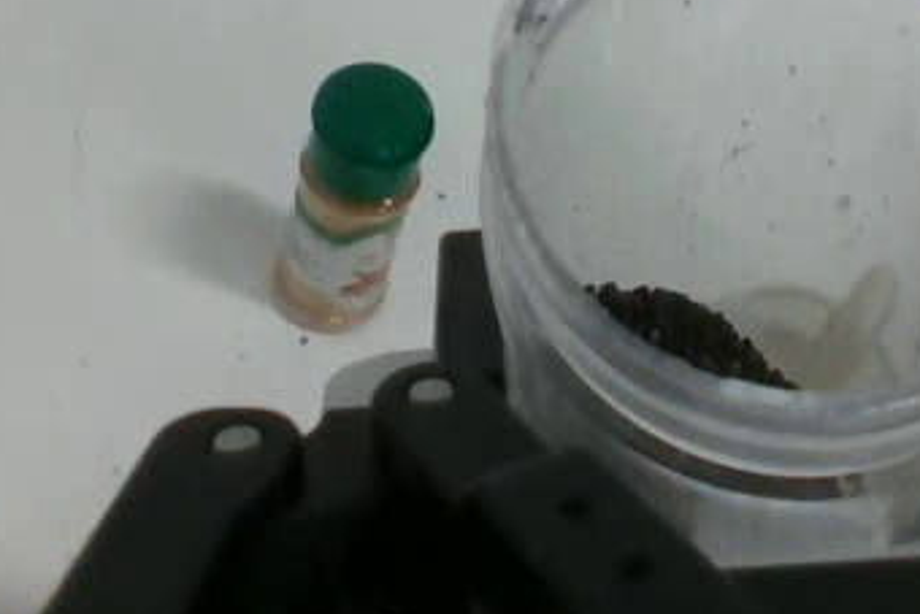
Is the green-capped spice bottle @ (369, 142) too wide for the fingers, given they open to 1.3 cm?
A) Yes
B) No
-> A)
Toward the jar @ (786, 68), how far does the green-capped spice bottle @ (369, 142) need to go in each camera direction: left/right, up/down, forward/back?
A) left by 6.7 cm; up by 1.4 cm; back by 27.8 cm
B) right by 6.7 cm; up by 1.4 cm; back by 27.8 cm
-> B)
